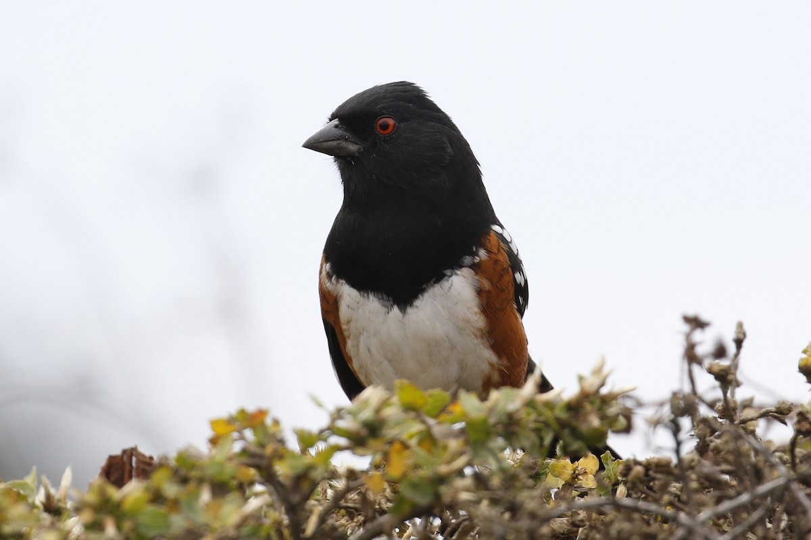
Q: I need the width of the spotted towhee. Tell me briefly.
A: I'd say 5.5 cm.
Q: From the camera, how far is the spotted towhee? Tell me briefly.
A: Close to 38.2 cm.
